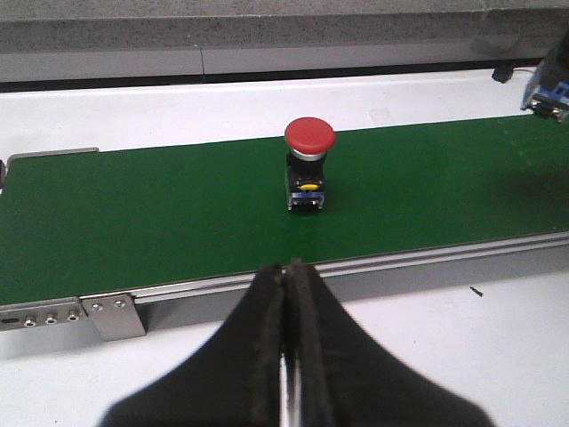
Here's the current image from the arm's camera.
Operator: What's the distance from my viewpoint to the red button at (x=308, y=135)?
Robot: 0.319 meters
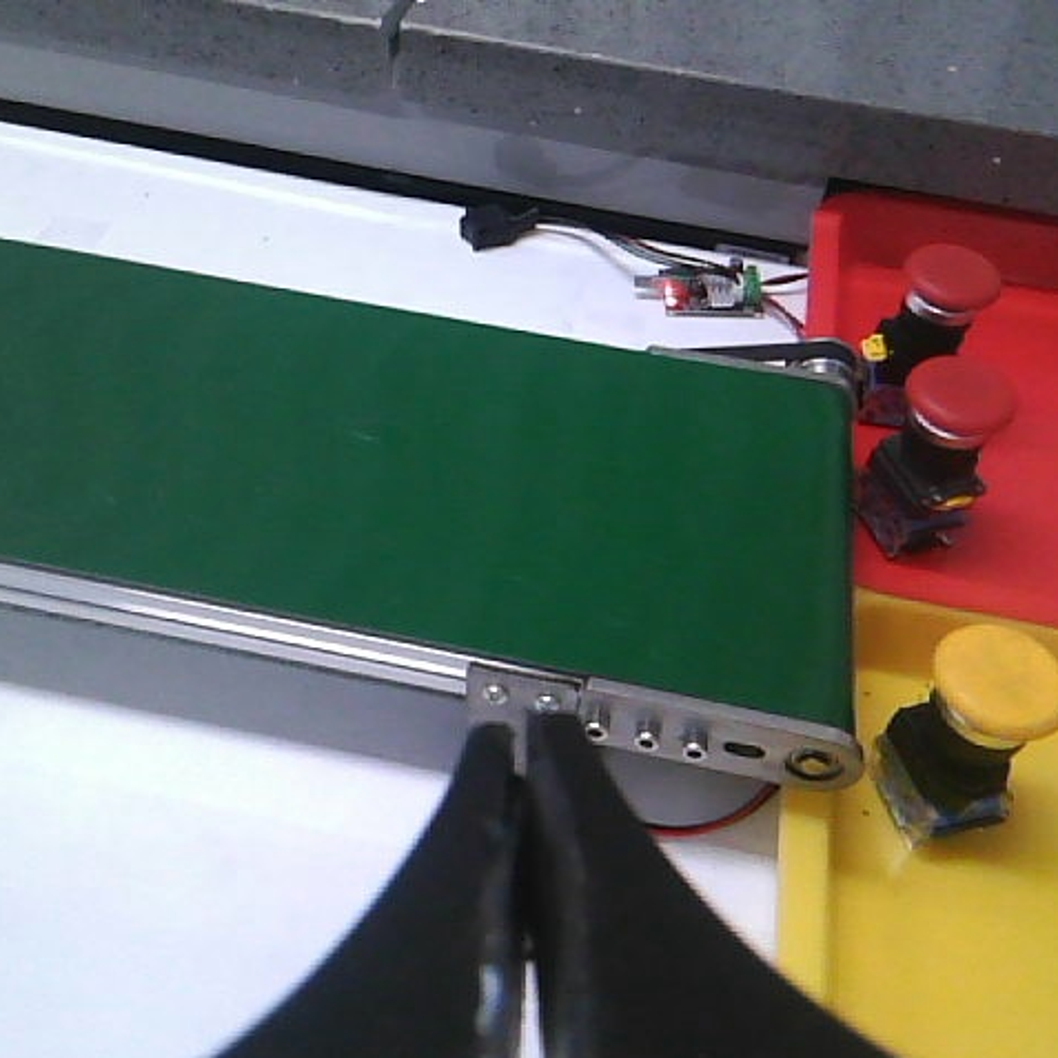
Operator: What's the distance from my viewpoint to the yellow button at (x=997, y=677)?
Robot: 0.308 meters
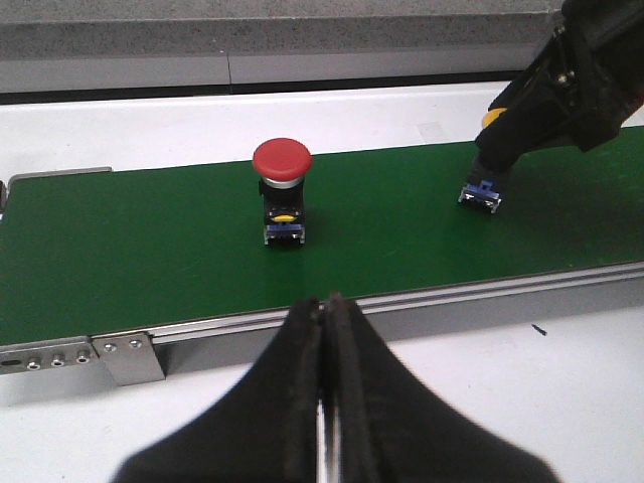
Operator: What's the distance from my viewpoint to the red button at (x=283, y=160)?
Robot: 0.303 meters
